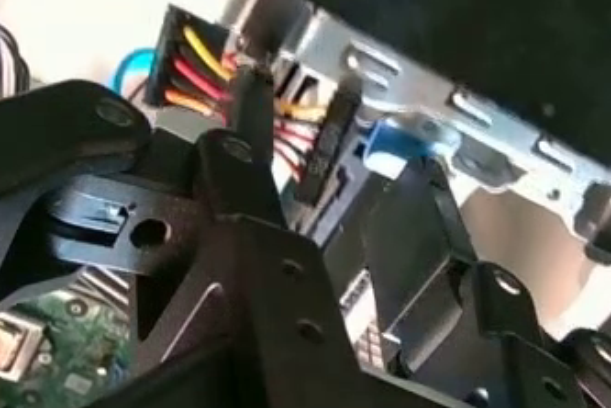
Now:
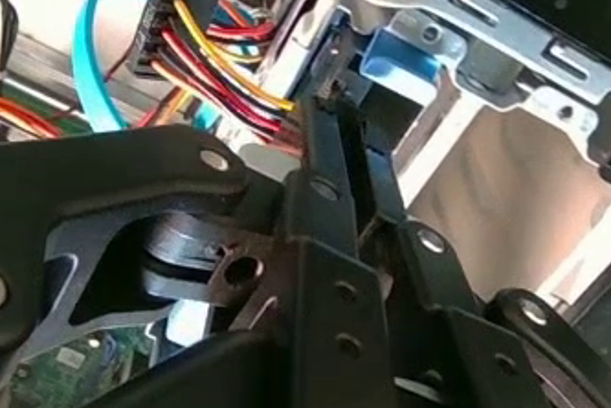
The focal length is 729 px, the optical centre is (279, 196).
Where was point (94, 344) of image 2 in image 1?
[101, 372]
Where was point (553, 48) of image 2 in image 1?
[541, 144]
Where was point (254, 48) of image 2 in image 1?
hidden
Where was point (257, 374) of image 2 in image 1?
on the gripper
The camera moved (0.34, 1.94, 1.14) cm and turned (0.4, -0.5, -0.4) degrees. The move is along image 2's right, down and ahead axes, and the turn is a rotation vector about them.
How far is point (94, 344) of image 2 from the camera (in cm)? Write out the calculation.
Same point in image 1: (101, 372)
Lens distortion: small
Without the rotation = (101, 372) rotated by (-0.4, 0.5, 0.4) degrees = (106, 376)
Disparity in y = 376 - 344 = 32 px
Pixels from centre = 376 - 196 = 180 px
Depth = (focal length * move down - pixels from centre * move ahead) / disparity = (729 * 1.94 - 180 * 1.14) / 32 = (1414.26 - 205.2) / 32 = 1209.06 / 32 = 37.8 cm
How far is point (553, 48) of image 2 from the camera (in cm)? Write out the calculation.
Same point in image 1: (541, 144)
Lens distortion: small
Without the rotation = (541, 144) rotated by (-0.4, 0.5, 0.4) degrees = (548, 151)
Disparity in y = 151 - 48 = 103 px
Pixels from centre = 151 - 196 = -45 px
Depth = (focal length * move down - pixels from centre * move ahead) / disparity = (729 * 1.94 - (-45) * 1.14) / 103 = (1414.26 - (-51.3)) / 103 = 1465.56 / 103 = 14.2 cm
